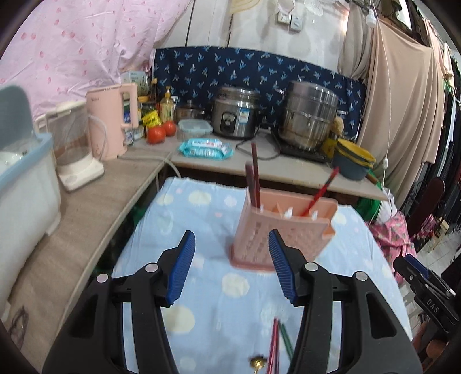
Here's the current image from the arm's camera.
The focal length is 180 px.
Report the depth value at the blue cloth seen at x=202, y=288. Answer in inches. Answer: In camera coordinates, the blue cloth seen at x=202, y=288 has a depth of 10.3in.
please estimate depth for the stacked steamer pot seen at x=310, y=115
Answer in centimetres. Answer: Looking through the camera, the stacked steamer pot seen at x=310, y=115 is about 68.0cm away.
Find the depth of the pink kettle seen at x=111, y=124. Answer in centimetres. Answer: The pink kettle seen at x=111, y=124 has a depth from the camera of 43.7cm.
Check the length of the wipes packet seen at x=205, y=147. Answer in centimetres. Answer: From one end to the other, the wipes packet seen at x=205, y=147 is roughly 20.3cm.
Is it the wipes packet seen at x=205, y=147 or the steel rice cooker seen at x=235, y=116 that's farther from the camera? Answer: Comparing the wipes packet seen at x=205, y=147 with the steel rice cooker seen at x=235, y=116, the object at greater depth is the steel rice cooker.
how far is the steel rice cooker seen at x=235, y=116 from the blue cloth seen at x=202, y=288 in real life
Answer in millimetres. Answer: The distance of the blue cloth seen at x=202, y=288 from the steel rice cooker seen at x=235, y=116 is about 725mm.
